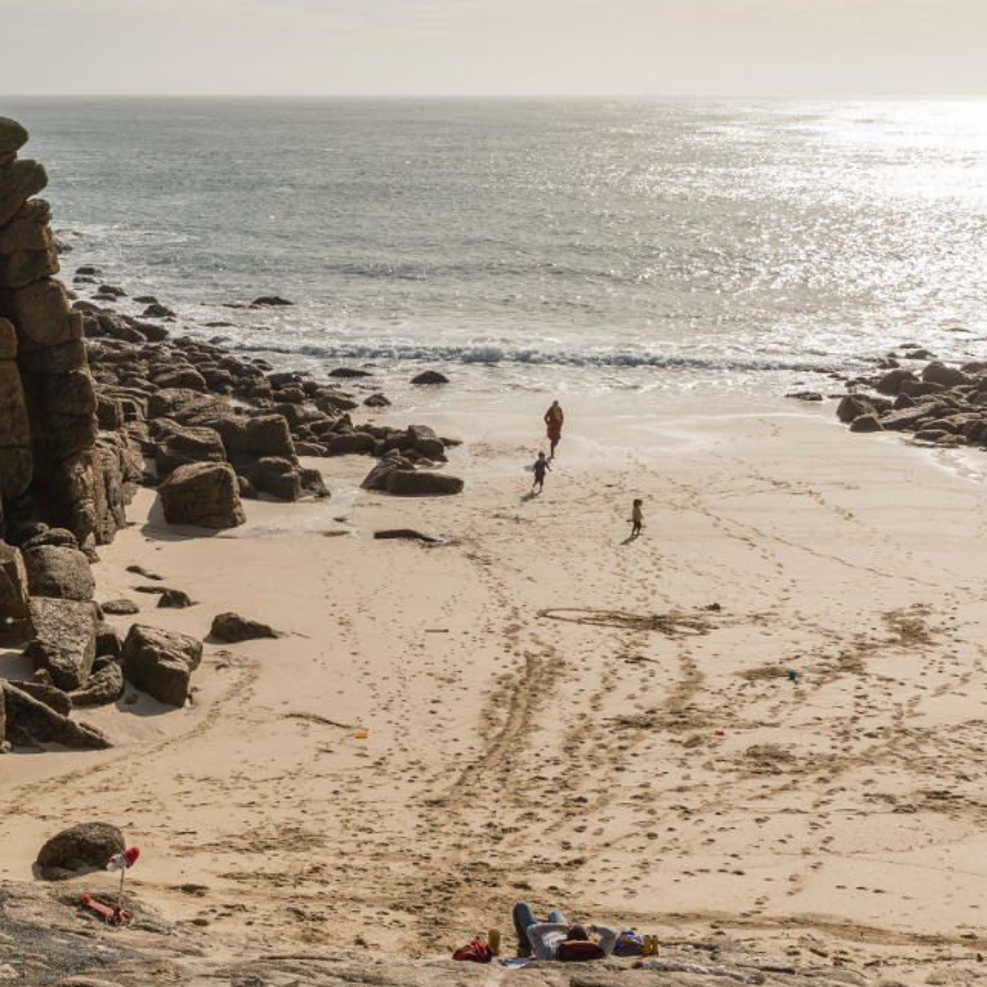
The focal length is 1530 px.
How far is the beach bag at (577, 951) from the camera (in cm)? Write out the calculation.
Edges: (555, 951), (604, 951)
Real size ≈ 36.8 cm
Size in pixels = 604 - 555 = 49 px
Distance = focal length · real size / size in pixels = 1530 · 36.8 / 49 = 1149.1 cm
